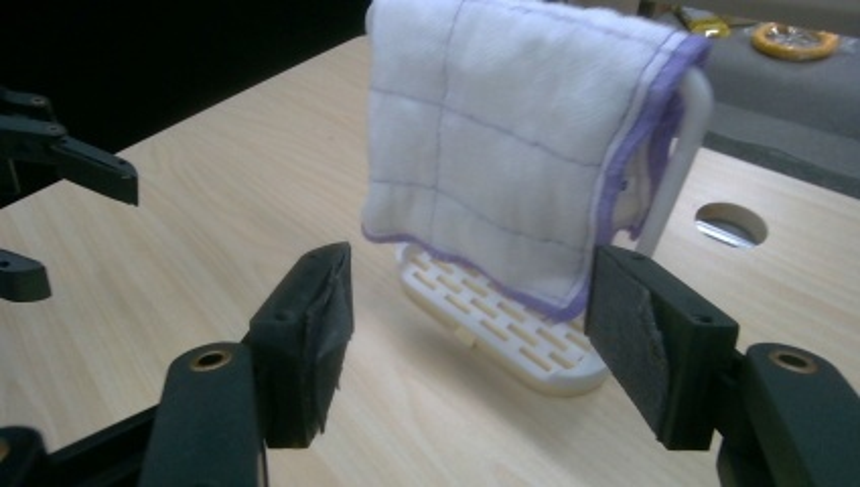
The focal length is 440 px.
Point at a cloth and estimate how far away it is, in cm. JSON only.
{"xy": [526, 108], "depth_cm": 16.8}
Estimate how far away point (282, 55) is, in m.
1.108
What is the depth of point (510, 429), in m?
0.255
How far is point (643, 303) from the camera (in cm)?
8.0
